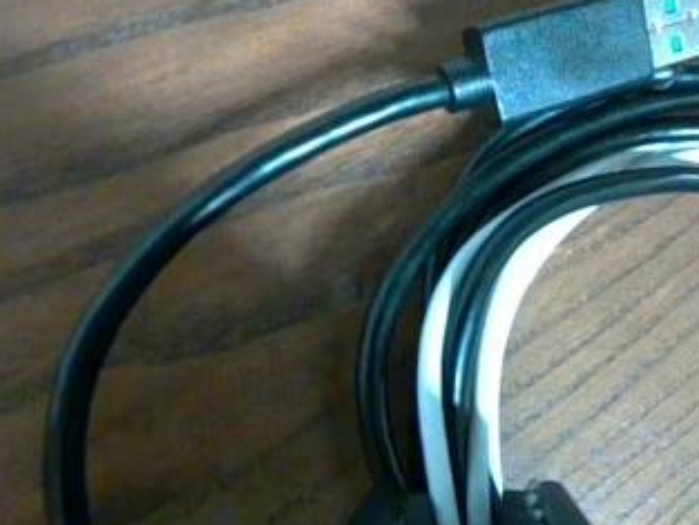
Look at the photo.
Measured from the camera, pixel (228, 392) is 10.7 centimetres away.
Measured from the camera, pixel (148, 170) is 10.9 centimetres away.
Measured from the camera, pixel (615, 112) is 10.8 centimetres away.
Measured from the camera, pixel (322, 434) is 10.8 centimetres away.
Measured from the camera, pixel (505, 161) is 10.7 centimetres away.
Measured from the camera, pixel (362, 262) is 11.4 centimetres away.
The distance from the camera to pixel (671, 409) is 12.2 centimetres.
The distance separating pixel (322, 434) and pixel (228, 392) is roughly 1.5 centimetres.
